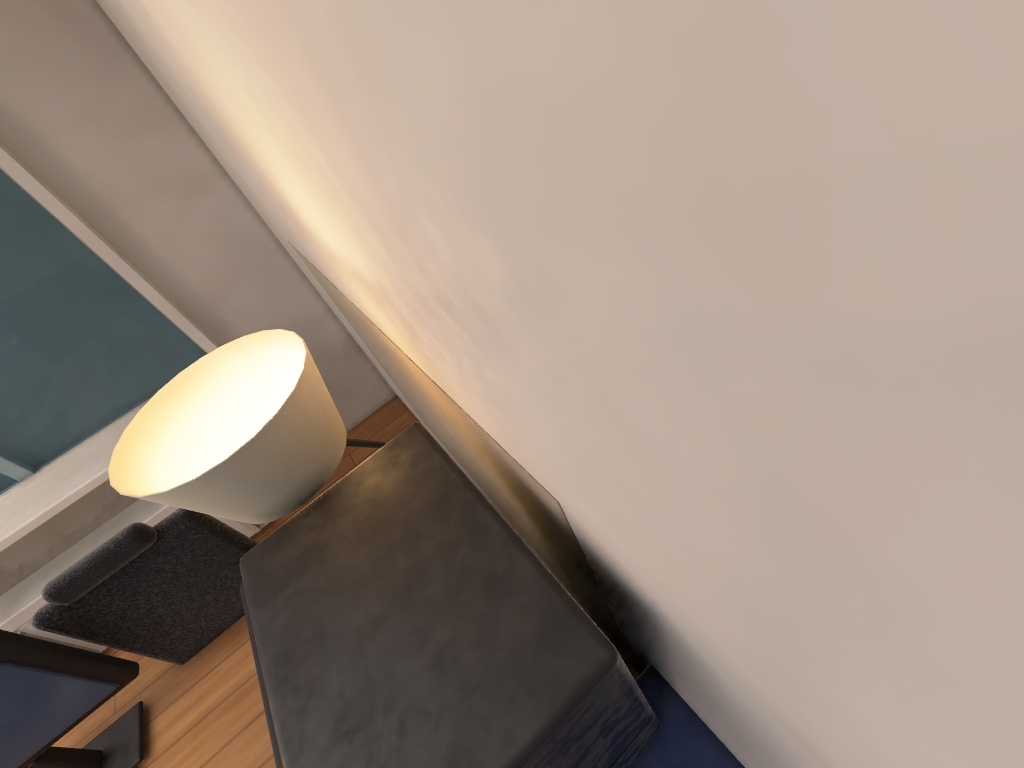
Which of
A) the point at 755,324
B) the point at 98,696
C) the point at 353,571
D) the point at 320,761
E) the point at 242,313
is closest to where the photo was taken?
the point at 755,324

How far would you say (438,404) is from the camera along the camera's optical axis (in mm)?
1077

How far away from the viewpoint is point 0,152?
1.564 m

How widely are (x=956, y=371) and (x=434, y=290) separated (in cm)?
36.4

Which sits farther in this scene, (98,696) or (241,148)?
(98,696)

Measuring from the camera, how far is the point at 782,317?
122mm

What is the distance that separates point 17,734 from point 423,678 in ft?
4.226

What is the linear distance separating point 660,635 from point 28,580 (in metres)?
3.115

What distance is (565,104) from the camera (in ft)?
0.442

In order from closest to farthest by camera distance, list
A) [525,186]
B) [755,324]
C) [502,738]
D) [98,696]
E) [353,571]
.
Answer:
[755,324] → [525,186] → [502,738] → [353,571] → [98,696]

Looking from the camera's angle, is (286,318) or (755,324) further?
(286,318)

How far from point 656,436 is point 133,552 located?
144.3 cm

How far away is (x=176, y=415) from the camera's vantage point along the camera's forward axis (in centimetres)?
84.2

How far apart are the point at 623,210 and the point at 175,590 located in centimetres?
164.9

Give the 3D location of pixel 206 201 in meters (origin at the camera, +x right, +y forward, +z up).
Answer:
(-1.441, 2.057, 0.861)

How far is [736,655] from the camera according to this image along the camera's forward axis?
15.19 inches

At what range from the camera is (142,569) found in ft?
3.877

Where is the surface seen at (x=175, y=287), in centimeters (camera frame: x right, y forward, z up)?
(-164.8, 213.5, 47.3)

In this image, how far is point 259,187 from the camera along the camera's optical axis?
118.8 cm

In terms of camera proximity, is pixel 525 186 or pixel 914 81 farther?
pixel 525 186

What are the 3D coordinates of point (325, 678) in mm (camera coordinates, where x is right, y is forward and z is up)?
(-237, 555, -375)

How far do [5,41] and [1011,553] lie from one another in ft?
8.835

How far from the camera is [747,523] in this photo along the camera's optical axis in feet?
0.704
